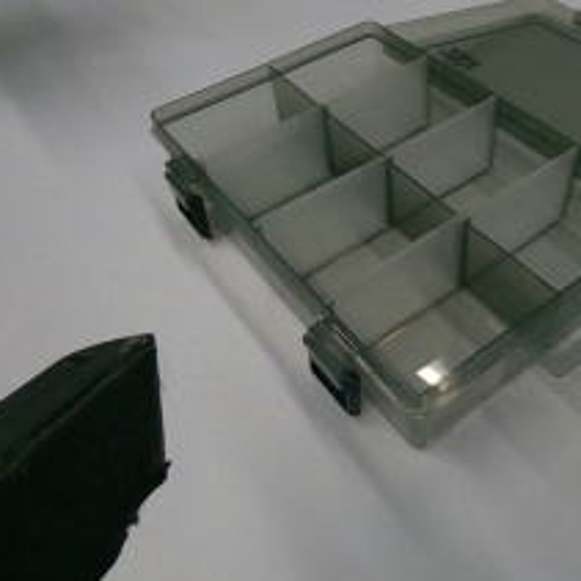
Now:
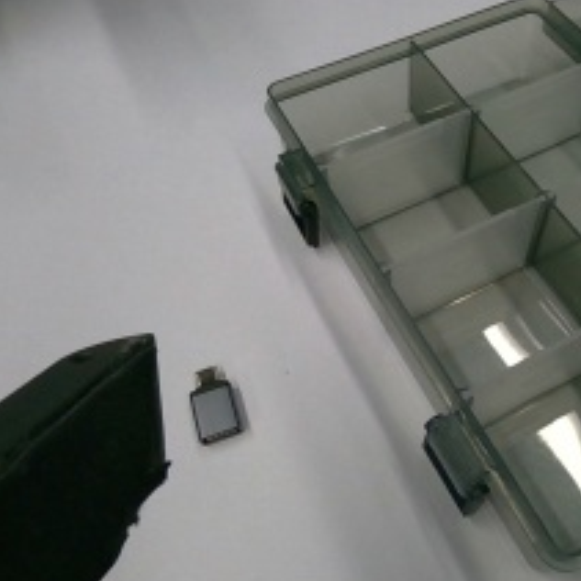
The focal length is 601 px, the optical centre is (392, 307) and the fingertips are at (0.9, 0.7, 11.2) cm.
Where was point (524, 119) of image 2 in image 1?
[371, 114]
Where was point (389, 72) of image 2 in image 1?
[256, 94]
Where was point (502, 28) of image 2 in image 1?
[347, 52]
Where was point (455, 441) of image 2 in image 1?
[324, 340]
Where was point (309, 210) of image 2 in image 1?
[196, 203]
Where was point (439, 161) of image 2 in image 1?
[305, 154]
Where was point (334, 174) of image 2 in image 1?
[212, 168]
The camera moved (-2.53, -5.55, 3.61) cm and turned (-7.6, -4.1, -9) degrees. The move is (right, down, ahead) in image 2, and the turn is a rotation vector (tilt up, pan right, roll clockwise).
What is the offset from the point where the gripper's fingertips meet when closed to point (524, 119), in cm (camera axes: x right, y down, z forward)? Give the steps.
Same point in image 1: (371, 114)
Lens distortion: small
Corrected for the turn = (371, 114) rotated by (7.6, 4.1, 9) degrees = (453, 24)
Parallax in y = 24 - 119 = -95 px
Pixels from centre = 24 - 307 = -283 px
Depth = (focal length × move down - pixels from centre × move ahead) / parallax = (601 × (-5.55) - (-283) × 3.61) / (-95) = (-3335.55 - (-1021.63)) / (-95) = -2313.92 / (-95) = 24.4 cm
Right of the camera = (x - centre x) × depth / focal length = (524 - 392) × 24.4 / 601 = 5.4 cm
Down from the camera = (y - centre y) × depth / focal length = (119 - 307) × 24.4 / 601 = -7.6 cm
Offset = (right, down, depth) - fingertips = (5.4, -7.6, 24.4) - (0.9, 0.7, 11.2) = (4.5, -8.3, 13.2) cm
Would closing now pinch that exact spot? no
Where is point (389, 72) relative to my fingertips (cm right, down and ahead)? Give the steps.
Same point in image 1: (256, 94)
Lens distortion: small
Corrected for the turn = (256, 94) rotated by (7.6, 4.1, 9) degrees = (337, -14)
Parallax in y = -14 - 72 = -86 px
Pixels from centre = -14 - 307 = -321 px
Depth = (focal length × move down - pixels from centre × move ahead) / parallax = (601 × (-5.55) - (-321) × 3.61) / (-86) = (-3335.55 - (-1158.81)) / (-86) = -2176.74 / (-86) = 25.3 cm
Right of the camera = (x - centre x) × depth / focal length = (389 - 392) × 25.3 / 601 = -0.1 cm
Down from the camera = (y - centre y) × depth / focal length = (72 - 307) × 25.3 / 601 = -9.9 cm
Offset = (right, down, depth) - fingertips = (-0.1, -9.9, 25.3) - (0.9, 0.7, 11.2) = (-1.0, -10.6, 14.1) cm
Would closing now pinch that exact spot? no
